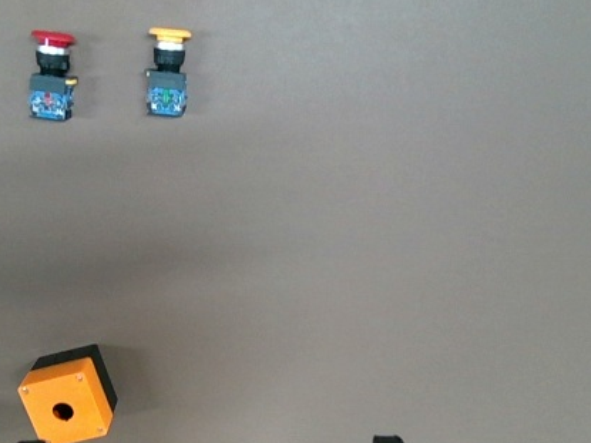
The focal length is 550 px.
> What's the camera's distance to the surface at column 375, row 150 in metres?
0.573 m.
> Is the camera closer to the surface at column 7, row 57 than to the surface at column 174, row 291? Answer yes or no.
Yes.
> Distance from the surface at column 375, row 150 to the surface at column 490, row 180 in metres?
0.128 m.
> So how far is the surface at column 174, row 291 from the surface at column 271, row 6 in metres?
0.303 m.
